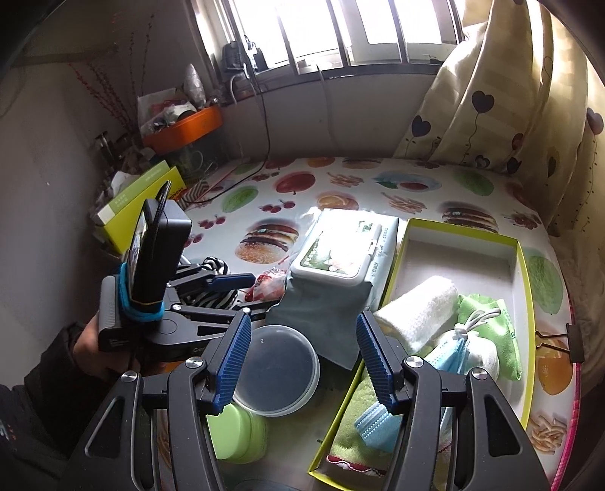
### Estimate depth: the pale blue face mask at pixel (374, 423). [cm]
Maybe 10.5 centimeters.

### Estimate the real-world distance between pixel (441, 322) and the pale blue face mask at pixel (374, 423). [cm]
About 10.4 centimeters.

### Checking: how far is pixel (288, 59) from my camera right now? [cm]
About 44.0 centimeters from the camera.

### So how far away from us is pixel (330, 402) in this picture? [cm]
Pixel (330, 402) sits about 17.1 centimeters away.

